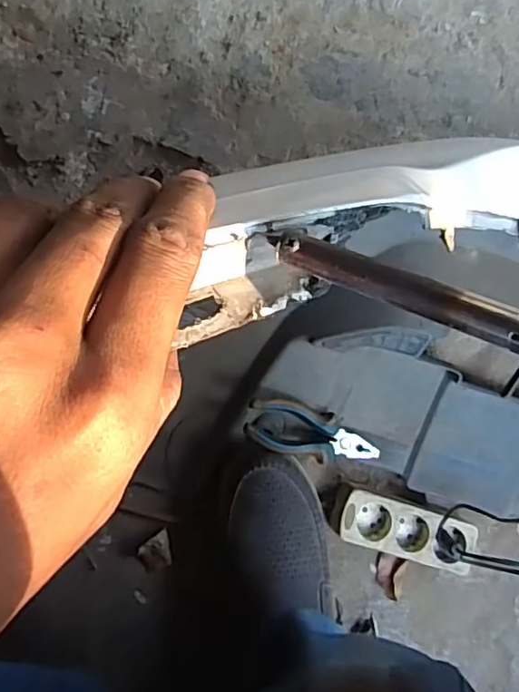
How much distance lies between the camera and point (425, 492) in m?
0.658

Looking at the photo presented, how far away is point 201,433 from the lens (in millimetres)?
626

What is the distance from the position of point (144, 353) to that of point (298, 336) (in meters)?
0.476

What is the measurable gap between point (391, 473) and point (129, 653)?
1.072ft

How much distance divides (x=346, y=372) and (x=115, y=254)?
50.2 cm

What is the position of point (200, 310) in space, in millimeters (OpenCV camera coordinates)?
(-19, -12, 187)

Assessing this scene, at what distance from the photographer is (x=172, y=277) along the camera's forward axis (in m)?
0.143

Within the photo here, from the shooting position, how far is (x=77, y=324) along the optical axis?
126 mm

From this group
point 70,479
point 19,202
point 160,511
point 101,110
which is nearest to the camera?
point 70,479

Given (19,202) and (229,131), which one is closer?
(19,202)

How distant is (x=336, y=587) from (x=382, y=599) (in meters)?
0.054

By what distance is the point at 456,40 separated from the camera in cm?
60.6

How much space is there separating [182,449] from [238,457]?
0.060 metres

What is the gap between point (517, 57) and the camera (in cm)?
61.3

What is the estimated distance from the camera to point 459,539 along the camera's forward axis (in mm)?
648

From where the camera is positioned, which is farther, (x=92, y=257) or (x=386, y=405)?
(x=386, y=405)

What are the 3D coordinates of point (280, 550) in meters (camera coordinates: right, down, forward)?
(0.022, 0.197, 0.590)

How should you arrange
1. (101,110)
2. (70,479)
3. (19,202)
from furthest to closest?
(101,110) > (19,202) > (70,479)

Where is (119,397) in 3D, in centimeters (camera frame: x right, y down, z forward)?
(-2.8, 1.0, 11.9)

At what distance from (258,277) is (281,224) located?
2.1 cm

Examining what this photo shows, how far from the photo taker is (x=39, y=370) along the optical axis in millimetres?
113

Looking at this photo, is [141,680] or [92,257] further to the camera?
[141,680]

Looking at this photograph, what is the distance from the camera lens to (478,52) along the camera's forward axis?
609mm
